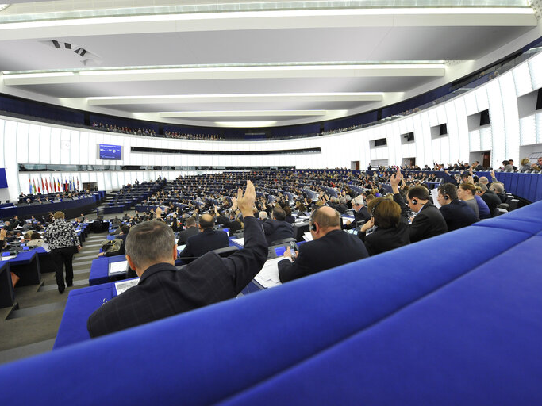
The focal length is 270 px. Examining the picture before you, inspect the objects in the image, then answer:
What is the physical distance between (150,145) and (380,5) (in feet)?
91.5

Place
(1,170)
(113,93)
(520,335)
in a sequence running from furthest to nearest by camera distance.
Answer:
(113,93)
(1,170)
(520,335)

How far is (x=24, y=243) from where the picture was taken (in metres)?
7.38

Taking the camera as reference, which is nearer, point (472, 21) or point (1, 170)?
point (472, 21)

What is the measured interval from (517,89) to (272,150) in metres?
29.1

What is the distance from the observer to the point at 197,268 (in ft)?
4.72

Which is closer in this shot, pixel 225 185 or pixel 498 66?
pixel 498 66

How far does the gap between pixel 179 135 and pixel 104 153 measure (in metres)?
10.6

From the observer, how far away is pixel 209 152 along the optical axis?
37.5 meters

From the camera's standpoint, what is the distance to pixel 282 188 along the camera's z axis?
21343mm

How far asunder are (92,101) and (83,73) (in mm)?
7513

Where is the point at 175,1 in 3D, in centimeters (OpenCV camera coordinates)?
(-419, -889, 1185)

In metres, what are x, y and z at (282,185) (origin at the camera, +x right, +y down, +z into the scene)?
(0.95, -1.46, 22.94)

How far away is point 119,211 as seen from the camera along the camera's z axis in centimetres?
2152

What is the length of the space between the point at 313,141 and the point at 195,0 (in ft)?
81.7

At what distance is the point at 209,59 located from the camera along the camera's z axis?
1530 cm

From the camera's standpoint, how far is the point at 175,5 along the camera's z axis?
11.9 meters

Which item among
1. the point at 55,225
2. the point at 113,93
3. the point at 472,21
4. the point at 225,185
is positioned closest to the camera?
the point at 55,225

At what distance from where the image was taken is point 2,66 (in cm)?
1531

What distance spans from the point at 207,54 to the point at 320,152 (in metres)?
22.4

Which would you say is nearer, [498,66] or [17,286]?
[17,286]

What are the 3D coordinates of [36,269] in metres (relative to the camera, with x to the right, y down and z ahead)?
(-5.33, 1.51, 6.13)

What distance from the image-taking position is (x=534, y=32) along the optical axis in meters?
11.9
